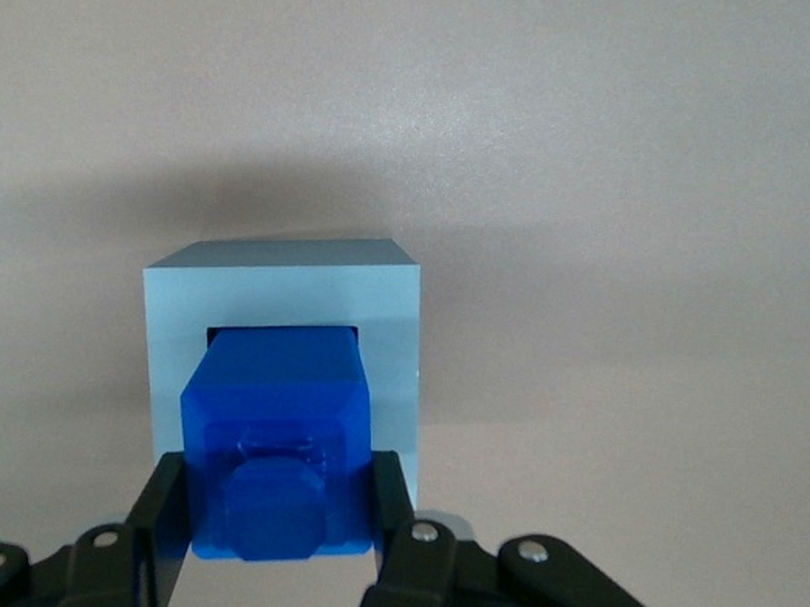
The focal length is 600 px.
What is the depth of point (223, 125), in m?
0.27
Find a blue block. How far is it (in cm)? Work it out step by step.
Pixel: (280, 454)
Edge pixels: (185, 446), (370, 440)
Span in the image = √((370 - 185)² + (446 - 440)²) = 185 px
True span ≈ 4.3 cm
Depth = focal length · true span / span in the image = 600 · 4.3 / 185 = 13.9 cm
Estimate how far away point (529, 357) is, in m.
0.28
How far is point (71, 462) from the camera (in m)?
0.29
